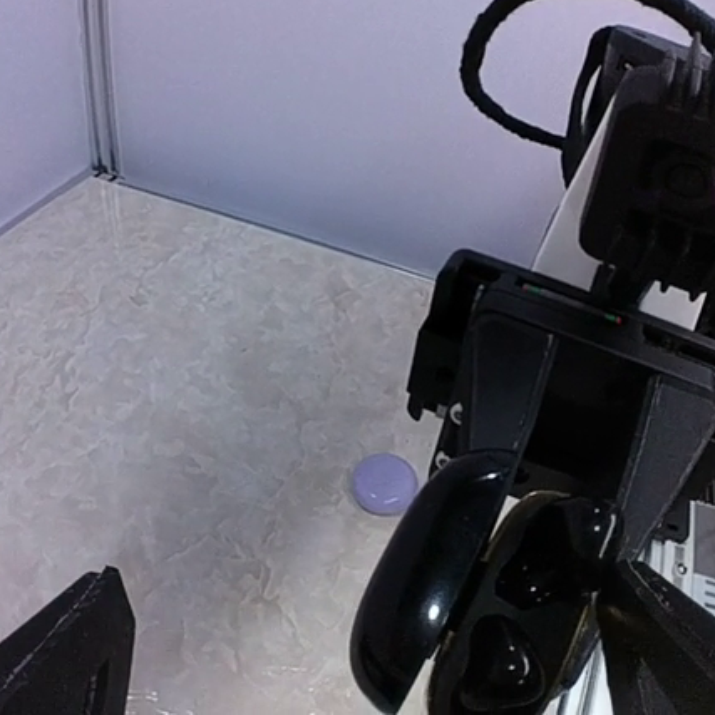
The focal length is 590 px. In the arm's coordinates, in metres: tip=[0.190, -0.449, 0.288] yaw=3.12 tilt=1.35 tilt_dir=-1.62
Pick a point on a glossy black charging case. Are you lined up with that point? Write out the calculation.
Glossy black charging case: at (488, 615)
Where the gripper would land if it went straight down: (362, 607)
Error right in the image ~ 0.023 m
Error up in the image ~ -0.003 m
Image right, in the arm's axes = (cos(yaw), sin(yaw)) = (cos(3.12), sin(3.12)) = (-1.000, 0.022)
Image up, in the arm's axes = (-sin(yaw), cos(yaw)) = (-0.022, -1.000)
Move = error right * image right + error up * image up = 0.023 * (-1.000, 0.022) + (-0.003) * (-0.022, -1.000) = (-0.023, 0.004) m
New position = tip + move = (0.190, -0.449) + (-0.023, 0.004) = (0.167, -0.445) m
Length of the move = sqrt((-0.023)**2 + 0.004**2) = 0.023 m
Lined up (within 0.02 m)? 0.023 >= 0.02, so no
